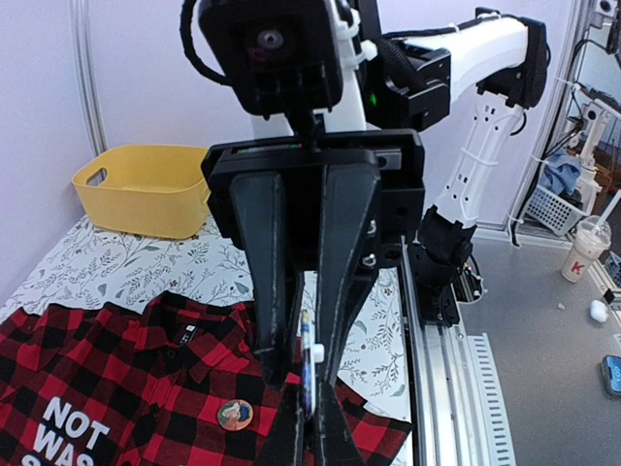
[request] Suppose the round badge stays put and the gripper edges left from the camera's view. Does the gap between them shrink?
[reply] yes
[request] After turning this image 90 degrees to the right, is the shirt at [109, 385] in the bottom or top half?
[reply] top
